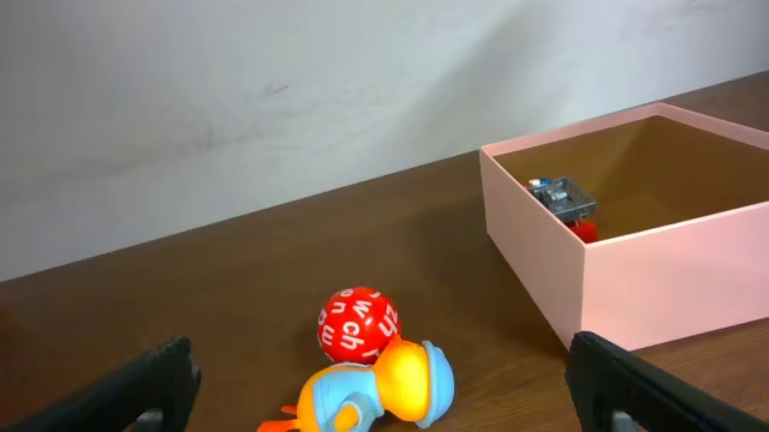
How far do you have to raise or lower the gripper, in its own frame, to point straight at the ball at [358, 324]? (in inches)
down by 4.9 in

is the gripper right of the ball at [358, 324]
yes

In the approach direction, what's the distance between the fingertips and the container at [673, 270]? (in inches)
about 4.9 in

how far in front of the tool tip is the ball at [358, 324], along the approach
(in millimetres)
about 152 mm

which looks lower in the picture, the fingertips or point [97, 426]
point [97, 426]

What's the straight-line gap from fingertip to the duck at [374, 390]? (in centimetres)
about 17.1 cm

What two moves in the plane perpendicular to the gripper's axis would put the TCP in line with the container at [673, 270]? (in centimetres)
right by 17.3 cm, down by 5.9 cm

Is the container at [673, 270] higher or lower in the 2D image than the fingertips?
higher

